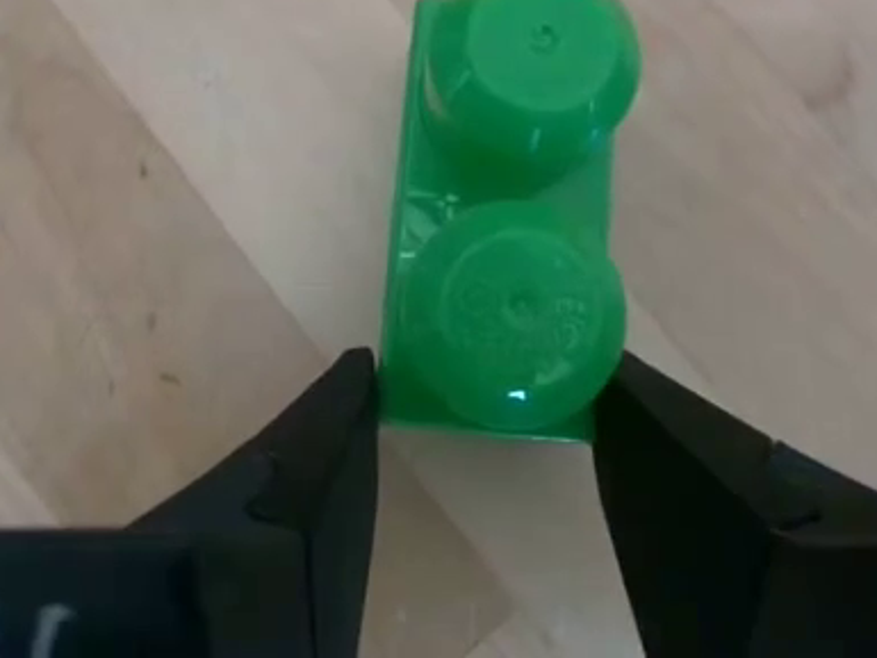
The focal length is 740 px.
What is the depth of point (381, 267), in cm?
12.3
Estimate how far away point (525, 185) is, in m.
0.100
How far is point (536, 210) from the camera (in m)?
0.091
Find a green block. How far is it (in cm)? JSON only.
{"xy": [504, 290], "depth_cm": 8.7}
